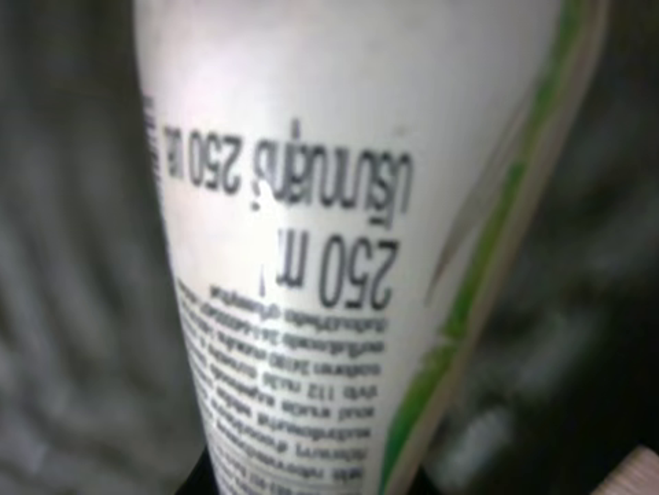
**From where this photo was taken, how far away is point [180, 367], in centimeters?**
13.1

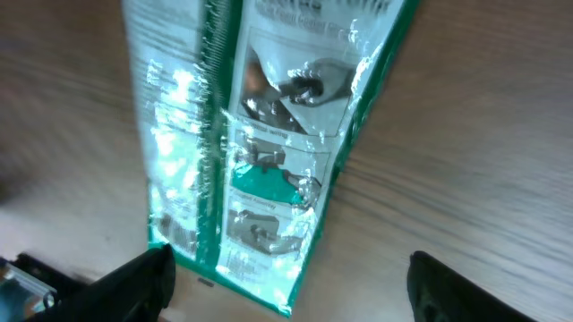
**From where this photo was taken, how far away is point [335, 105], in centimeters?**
13.5

